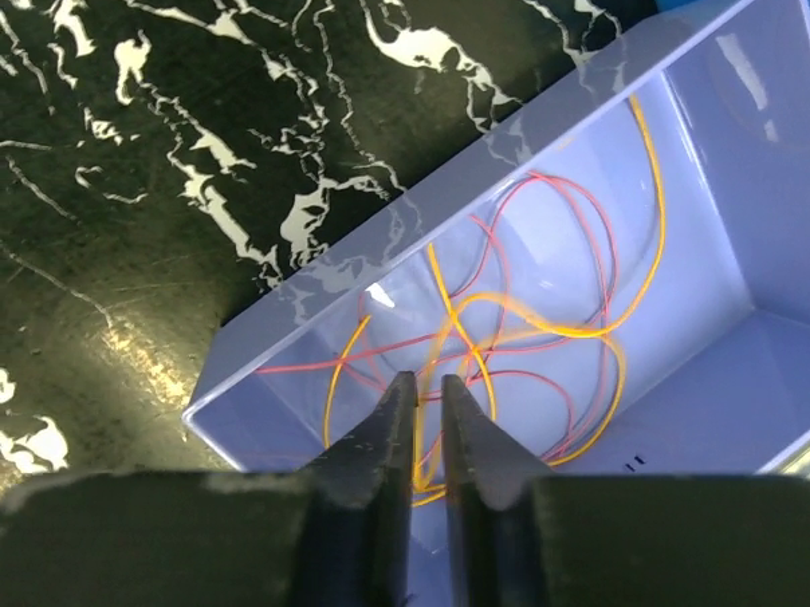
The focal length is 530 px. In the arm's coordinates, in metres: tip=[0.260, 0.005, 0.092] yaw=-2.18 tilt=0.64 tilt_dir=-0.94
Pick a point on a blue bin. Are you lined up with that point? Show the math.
Blue bin: at (740, 338)
Going straight down, the gripper lands at: (386, 314)
Offset right in the image ≈ 0.185 m
Offset up in the image ≈ -0.027 m
Image right, in the arm's axes = (cos(yaw), sin(yaw)) = (cos(-2.18), sin(-2.18)) = (-0.572, -0.820)
Image up, in the arm's axes = (-sin(yaw), cos(yaw)) = (0.820, -0.572)
Move = offset right × image right + offset up × image up = 0.185 × (-0.572, -0.820) + (-0.027) × (0.820, -0.572) = (-0.128, -0.136) m
New position = tip + move = (0.260, 0.005) + (-0.128, -0.136) = (0.132, -0.131) m
Distance to move = √((-0.128)² + (-0.136)²) = 0.187 m
Lined up (within 0.02 m)? 0.187 ≥ 0.02, so no
